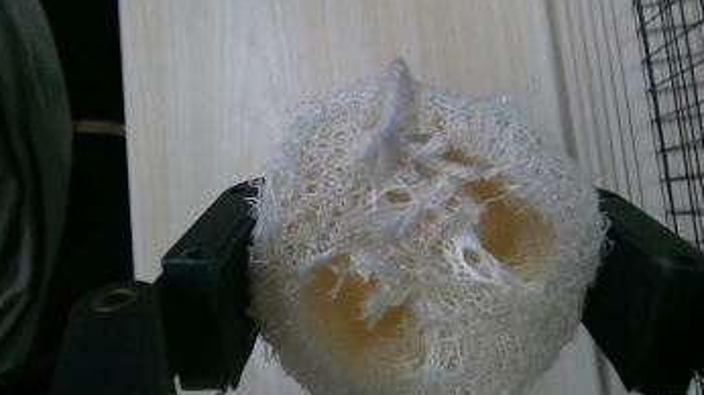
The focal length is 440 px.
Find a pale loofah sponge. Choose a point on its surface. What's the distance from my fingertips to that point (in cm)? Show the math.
Where the fingertips would meet: at (406, 198), depth ≈ 11.2 cm
Pale loofah sponge: at (428, 235), depth ≈ 6.2 cm
Forward = object depth - fingertip depth = 6.2 - 11.2 = -5.0 cm
Right of the fingertips ≈ -0.1 cm
Down from the fingertips ≈ 0.2 cm
Distance = √(forward² + right² + down²) = √((-5.0)² + (-0.1)² + 0.2²) = 5.0 cm
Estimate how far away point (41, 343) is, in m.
0.296
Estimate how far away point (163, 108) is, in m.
0.217
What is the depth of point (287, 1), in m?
0.214
